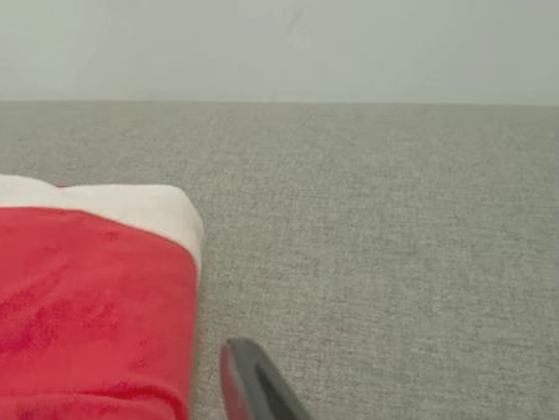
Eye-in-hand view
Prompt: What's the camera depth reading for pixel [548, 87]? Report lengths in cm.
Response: 53.8 cm.

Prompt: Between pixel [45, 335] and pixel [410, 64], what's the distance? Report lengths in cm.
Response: 43.9 cm.

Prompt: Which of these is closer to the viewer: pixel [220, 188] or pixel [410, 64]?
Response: Pixel [220, 188].

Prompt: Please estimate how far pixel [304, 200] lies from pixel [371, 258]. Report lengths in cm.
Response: 4.6 cm.

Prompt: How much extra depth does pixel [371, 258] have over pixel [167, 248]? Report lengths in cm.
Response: 5.3 cm.

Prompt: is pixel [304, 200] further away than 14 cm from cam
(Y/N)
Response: Y.

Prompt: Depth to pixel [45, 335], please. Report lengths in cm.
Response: 14.9 cm.

